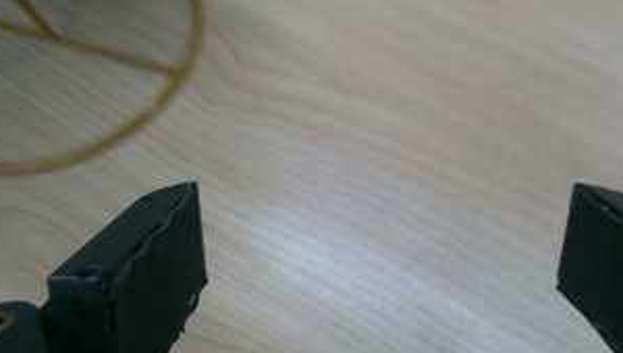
**the depth at the point at (214, 192) (millimetres)?**
210

**What's the camera's distance to the point at (497, 291) (millimetres)?**
179

**Report the point-to-point distance between the point at (77, 50) and the point at (497, 291). [millimetres]**
244

**Is the point at (221, 94) at less than 400 millimeters from the camera?**
yep

**Guess how far the point at (131, 117) is from the lens. [millimetres]**
231

**depth from camera for the point at (77, 50)
[millimetres]**
253

**So is the point at (298, 119) further from the camera than 500 millimeters, would you say?**
nope

